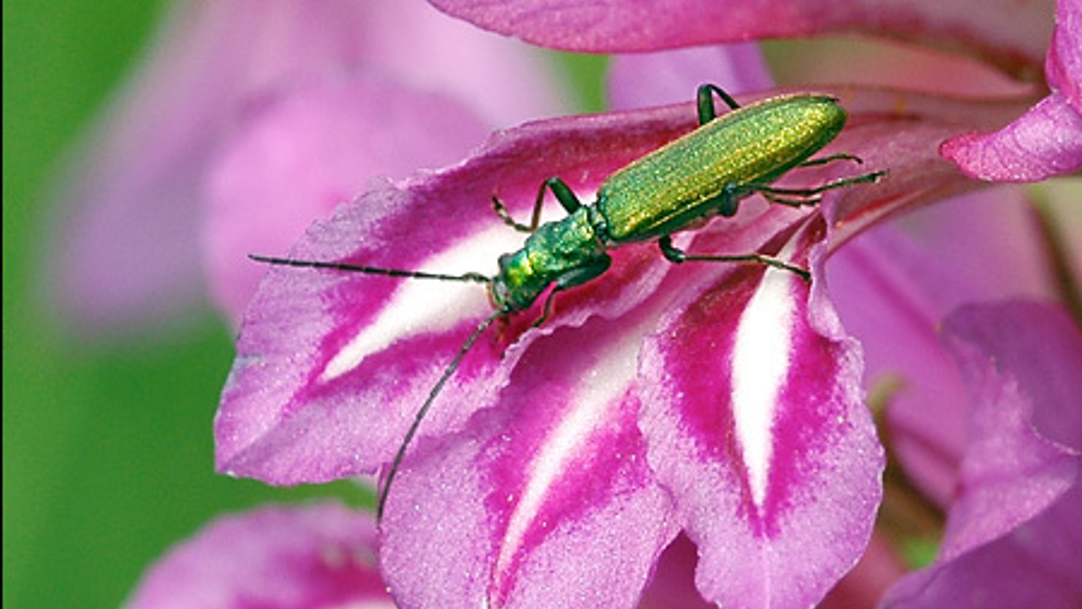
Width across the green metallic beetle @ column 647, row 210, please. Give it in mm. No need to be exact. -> 3 mm
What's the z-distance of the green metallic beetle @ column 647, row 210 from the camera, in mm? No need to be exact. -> 117 mm
